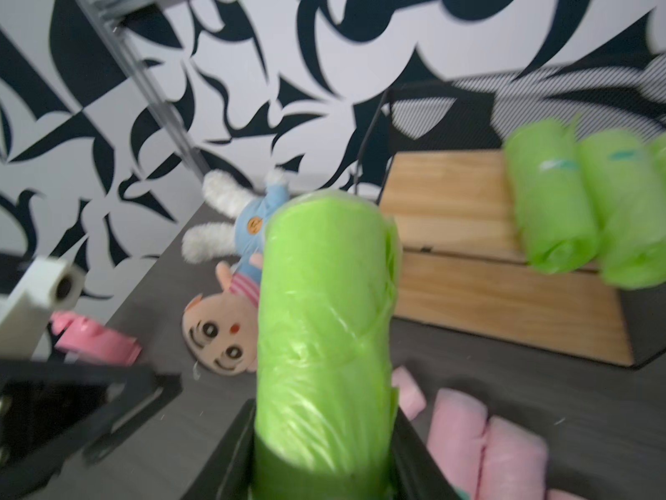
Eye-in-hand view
Q: how about the held green roll at (x=326, y=282), is it farther than 4 centimeters from the camera
Yes or no?
A: Yes.
Q: What is the distance between the camera and pixel (x=0, y=106)? Use centimeters. Use a full sentence.
A: The camera sees pixel (x=0, y=106) at a depth of 45.4 centimeters.
Q: Which is the far one, pixel (x=404, y=375) or pixel (x=138, y=216)? Use a full sentence.
A: Of the pair pixel (x=404, y=375) and pixel (x=138, y=216), the one farther out is pixel (x=138, y=216).
Q: How far is pixel (x=486, y=163) from me, looking through this camera? Use centimeters. Use a full sentence.
A: Seen from the camera, pixel (x=486, y=163) lies at a depth of 33.4 centimeters.
Q: distance camera pixel (x=331, y=225)
Use centimeters. Use a full sentence.
A: The picture puts pixel (x=331, y=225) at a depth of 8.6 centimeters.
Q: Depth check: which is nearer the camera, pixel (x=356, y=441) or pixel (x=116, y=258)? Use a full sentence.
A: Between pixel (x=356, y=441) and pixel (x=116, y=258), the lens is nearest to pixel (x=356, y=441).
